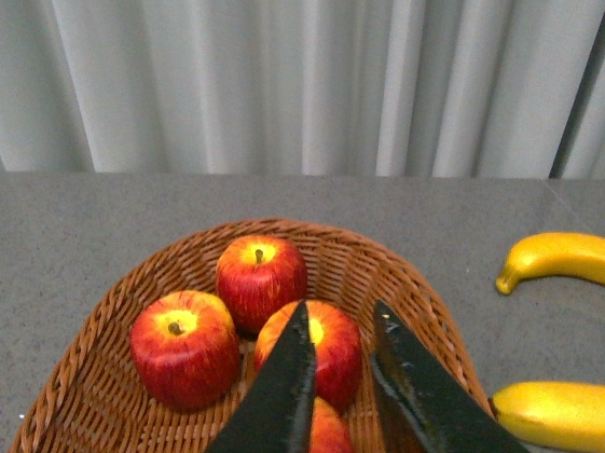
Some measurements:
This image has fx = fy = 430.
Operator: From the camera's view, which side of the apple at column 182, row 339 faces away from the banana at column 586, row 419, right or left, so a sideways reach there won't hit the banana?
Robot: left
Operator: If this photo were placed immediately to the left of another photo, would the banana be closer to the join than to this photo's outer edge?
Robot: yes
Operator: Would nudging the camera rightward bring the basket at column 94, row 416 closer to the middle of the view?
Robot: no
